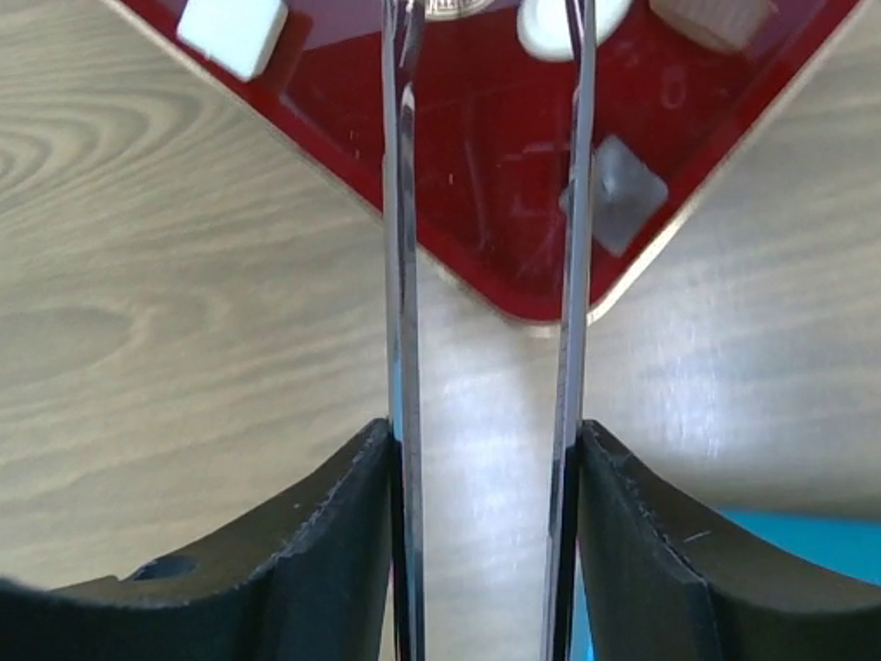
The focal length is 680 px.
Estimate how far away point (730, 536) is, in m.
0.09
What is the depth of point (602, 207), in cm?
23.1
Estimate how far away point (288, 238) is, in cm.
25.7
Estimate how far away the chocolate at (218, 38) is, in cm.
22.9
